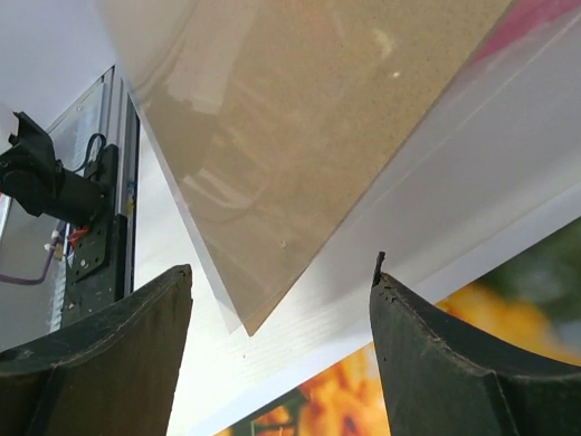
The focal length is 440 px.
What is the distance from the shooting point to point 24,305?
0.60 metres

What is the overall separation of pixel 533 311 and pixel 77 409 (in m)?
0.24

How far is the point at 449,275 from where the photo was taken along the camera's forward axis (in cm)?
27.3

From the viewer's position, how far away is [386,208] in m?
0.32

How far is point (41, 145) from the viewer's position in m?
0.50

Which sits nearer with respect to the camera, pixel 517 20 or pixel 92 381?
pixel 92 381

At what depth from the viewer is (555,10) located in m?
0.30

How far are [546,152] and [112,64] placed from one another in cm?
72.0

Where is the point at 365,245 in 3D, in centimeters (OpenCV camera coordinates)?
(5.4, 2.0, 31.7)

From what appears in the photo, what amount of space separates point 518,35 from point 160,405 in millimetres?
331

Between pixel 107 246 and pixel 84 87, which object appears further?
pixel 84 87

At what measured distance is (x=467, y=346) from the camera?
0.275ft

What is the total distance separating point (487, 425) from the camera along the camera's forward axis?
0.06 meters

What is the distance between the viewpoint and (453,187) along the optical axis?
0.970 feet

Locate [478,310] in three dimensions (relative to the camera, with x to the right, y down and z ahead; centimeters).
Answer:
(11.0, 5.4, 25.4)

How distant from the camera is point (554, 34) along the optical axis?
29.6cm

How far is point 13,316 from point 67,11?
46.7 cm

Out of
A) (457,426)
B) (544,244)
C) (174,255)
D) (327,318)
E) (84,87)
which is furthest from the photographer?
(84,87)

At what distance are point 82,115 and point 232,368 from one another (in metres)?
0.60

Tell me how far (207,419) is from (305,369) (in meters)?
0.10

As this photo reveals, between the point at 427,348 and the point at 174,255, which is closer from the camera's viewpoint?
the point at 427,348

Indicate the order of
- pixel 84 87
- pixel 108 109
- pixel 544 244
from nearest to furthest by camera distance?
pixel 544 244, pixel 108 109, pixel 84 87

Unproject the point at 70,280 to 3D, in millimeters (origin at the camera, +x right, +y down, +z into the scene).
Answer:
(-275, 78, 540)
